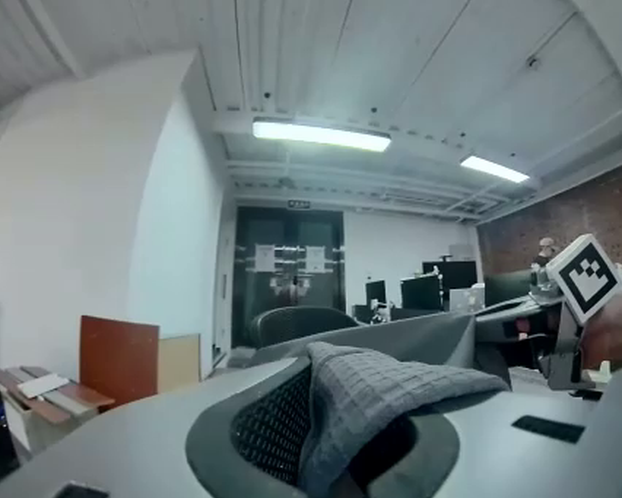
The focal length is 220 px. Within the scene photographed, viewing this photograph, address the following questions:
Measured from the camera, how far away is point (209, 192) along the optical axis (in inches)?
81.47

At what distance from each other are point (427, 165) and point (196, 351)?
11.207 ft

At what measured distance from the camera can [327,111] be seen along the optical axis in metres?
1.992

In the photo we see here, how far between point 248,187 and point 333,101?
6.818ft

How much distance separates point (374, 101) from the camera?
1818 millimetres

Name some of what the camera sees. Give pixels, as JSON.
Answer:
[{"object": "garment", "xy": [381, 384]}, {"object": "brick wall", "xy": [608, 194]}]

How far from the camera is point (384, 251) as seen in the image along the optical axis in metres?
3.914

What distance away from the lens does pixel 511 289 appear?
1.029 meters

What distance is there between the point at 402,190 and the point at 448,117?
1.643 metres

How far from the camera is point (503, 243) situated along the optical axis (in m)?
3.556

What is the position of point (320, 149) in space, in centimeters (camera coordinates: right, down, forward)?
(11.7, -124.2, 261.5)

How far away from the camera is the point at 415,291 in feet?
6.456

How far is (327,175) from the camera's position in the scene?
291.5 cm

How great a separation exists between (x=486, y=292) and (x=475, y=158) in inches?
63.11

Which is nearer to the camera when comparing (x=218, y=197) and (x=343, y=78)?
(x=343, y=78)

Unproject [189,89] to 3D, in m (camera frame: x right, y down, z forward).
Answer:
(-0.874, -1.138, 1.262)

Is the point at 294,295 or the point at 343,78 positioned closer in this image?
the point at 343,78

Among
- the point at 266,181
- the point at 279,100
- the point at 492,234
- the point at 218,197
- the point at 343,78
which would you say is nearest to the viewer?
the point at 343,78
